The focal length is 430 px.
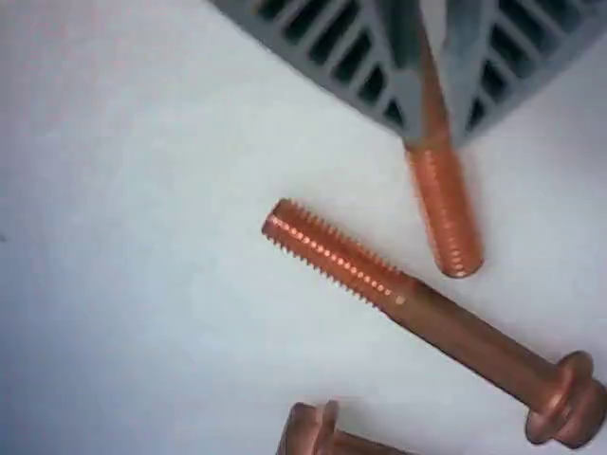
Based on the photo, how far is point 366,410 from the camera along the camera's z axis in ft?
0.540

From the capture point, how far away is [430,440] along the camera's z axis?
0.540 feet

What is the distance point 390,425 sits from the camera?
0.164 metres

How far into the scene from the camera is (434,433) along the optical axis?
16.5cm

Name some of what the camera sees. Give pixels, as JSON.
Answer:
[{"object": "copper bolt", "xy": [446, 218]}]
